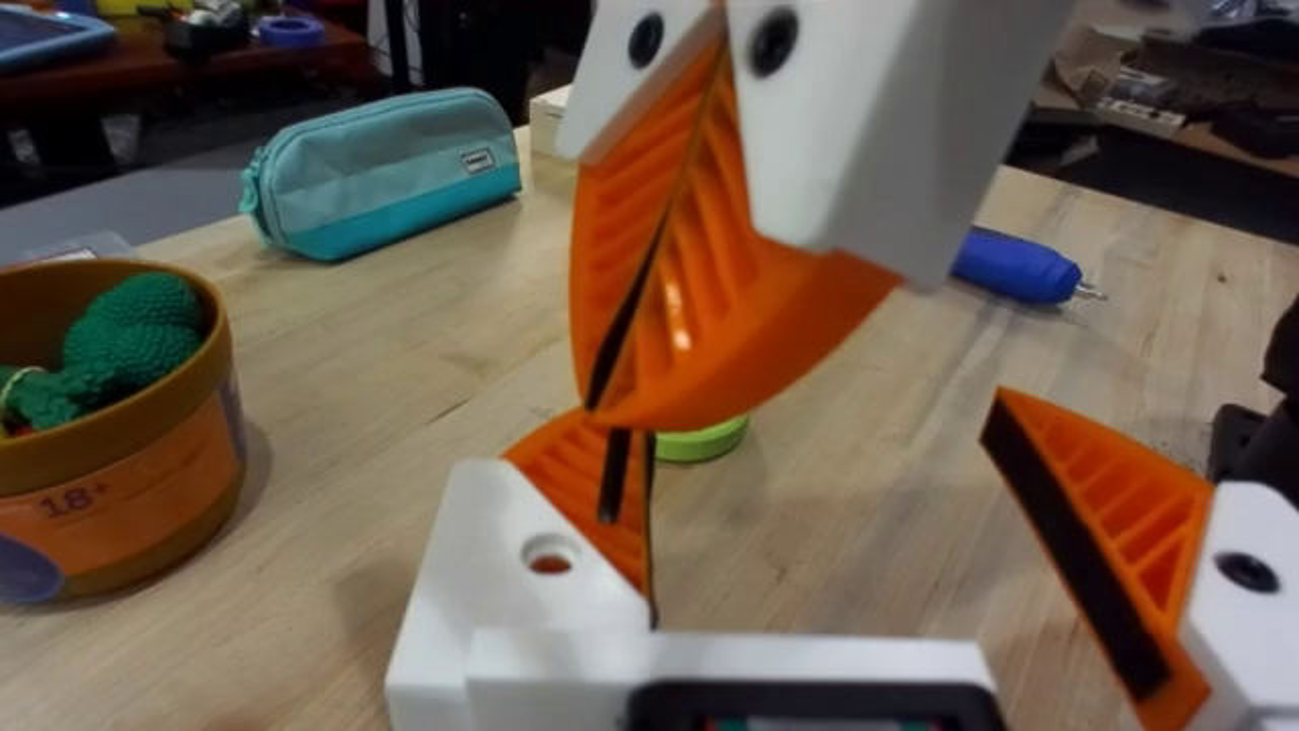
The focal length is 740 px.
The actual length of the teal pouch is close to 228 millimeters.
The width of the teal pouch is 102 millimeters.
Of the green knitted vegetable and the teal pouch, the more distant from the viewpoint is the teal pouch.
